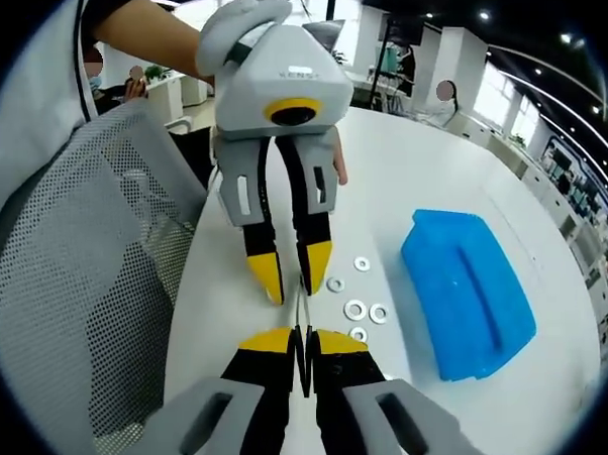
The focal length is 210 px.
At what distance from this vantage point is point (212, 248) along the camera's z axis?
20.1 centimetres

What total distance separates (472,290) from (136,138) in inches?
16.23

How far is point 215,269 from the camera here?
0.185 meters

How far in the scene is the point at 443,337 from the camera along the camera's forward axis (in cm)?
13.4

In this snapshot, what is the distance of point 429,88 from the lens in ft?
10.016

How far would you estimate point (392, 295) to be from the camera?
18.4 centimetres

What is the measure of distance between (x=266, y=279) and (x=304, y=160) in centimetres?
9.0

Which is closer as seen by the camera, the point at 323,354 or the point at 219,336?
the point at 323,354

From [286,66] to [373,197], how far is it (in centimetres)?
24.0

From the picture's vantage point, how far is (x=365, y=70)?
2.975 metres

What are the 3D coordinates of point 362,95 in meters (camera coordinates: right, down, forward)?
(0.619, -1.434, 1.933)

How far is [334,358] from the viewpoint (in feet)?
0.250

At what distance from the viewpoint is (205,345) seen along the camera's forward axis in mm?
135

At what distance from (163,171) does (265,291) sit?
0.178 m

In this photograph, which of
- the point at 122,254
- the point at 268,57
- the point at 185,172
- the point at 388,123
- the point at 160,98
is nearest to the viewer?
the point at 268,57

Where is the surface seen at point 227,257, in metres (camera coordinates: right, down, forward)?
(-0.074, 0.029, 0.196)

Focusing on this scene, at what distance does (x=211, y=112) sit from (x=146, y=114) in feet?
11.053

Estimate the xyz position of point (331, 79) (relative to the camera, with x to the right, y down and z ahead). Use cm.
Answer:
(1.2, -6.8, 8.1)

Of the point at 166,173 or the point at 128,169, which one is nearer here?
the point at 128,169

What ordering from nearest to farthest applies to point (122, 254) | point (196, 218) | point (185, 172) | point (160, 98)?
point (122, 254) < point (185, 172) < point (196, 218) < point (160, 98)

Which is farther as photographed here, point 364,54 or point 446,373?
point 364,54

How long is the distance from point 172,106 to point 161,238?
10.903 ft

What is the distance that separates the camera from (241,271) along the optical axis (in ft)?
0.614
